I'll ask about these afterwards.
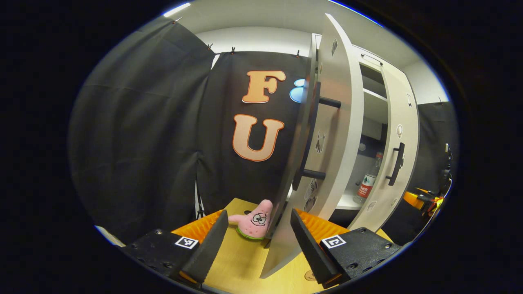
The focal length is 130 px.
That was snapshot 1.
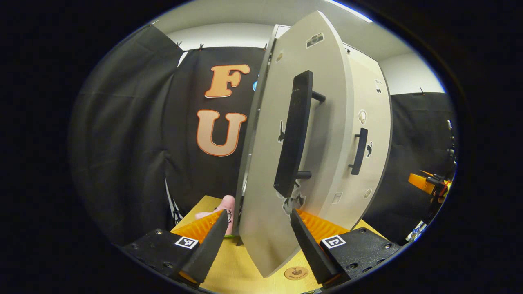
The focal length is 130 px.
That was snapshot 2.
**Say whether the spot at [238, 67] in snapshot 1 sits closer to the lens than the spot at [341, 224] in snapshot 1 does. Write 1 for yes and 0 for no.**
0

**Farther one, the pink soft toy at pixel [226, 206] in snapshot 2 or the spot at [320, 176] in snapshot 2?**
pink soft toy at pixel [226, 206] in snapshot 2

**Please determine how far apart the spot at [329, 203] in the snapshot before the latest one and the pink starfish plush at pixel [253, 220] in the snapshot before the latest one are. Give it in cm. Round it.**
45

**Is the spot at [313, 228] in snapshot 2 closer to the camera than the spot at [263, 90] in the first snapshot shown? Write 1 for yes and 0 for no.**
1

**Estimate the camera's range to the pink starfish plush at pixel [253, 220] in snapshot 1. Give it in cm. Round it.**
46

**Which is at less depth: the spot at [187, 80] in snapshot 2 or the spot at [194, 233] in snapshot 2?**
spot at [194, 233] in snapshot 2

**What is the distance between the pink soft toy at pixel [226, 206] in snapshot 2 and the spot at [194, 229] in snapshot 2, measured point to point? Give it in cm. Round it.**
42

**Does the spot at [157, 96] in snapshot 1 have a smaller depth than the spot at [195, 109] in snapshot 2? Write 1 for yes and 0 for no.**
1

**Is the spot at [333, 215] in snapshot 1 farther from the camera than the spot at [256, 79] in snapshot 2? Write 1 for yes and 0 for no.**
0

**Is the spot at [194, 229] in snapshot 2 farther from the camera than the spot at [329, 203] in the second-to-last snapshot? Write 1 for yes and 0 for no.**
0

